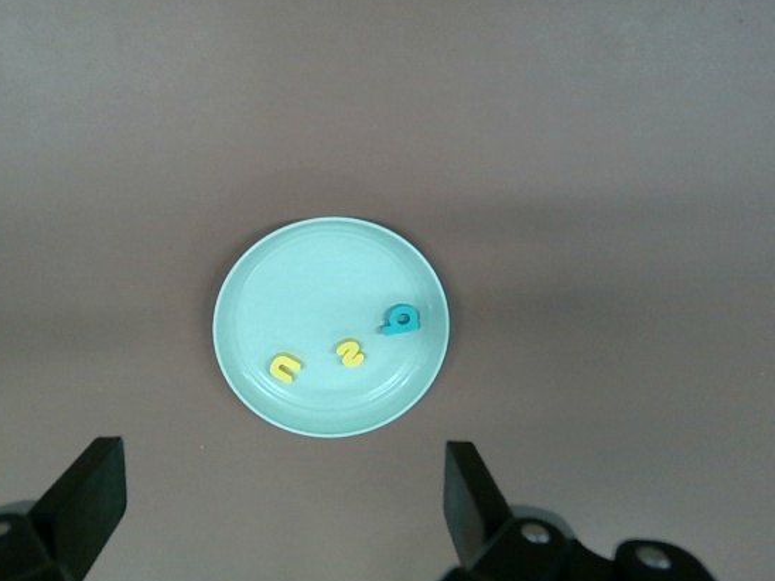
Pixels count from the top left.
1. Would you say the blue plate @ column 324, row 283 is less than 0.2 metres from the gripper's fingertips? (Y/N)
N.
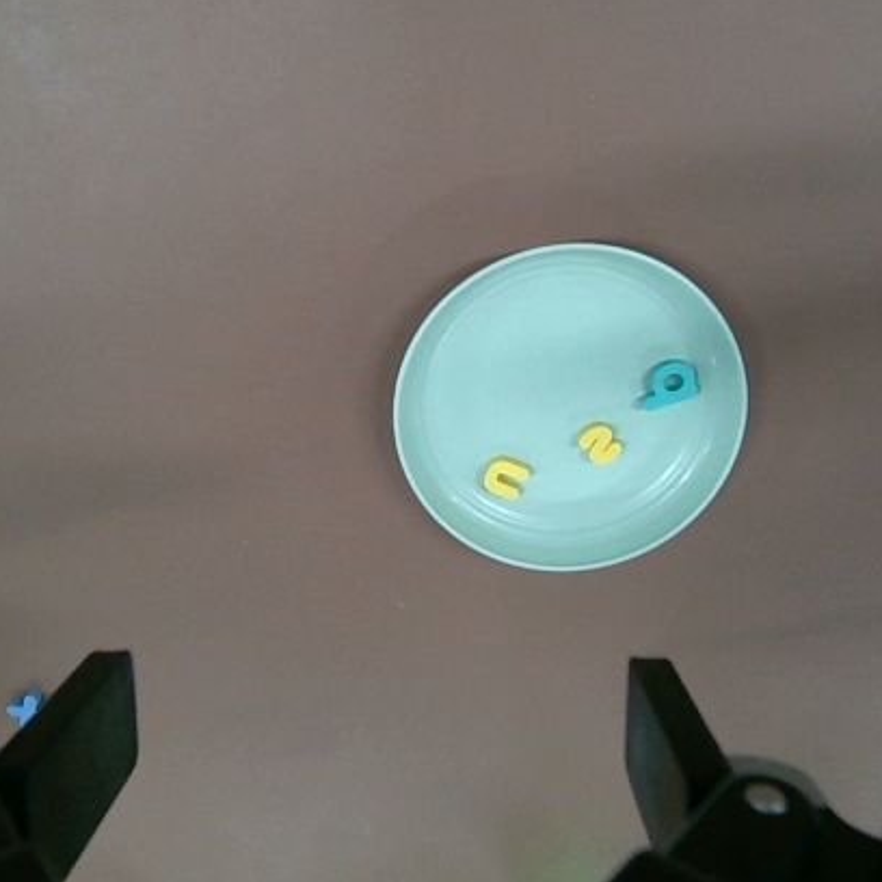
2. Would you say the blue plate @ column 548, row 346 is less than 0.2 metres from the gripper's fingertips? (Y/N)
N.
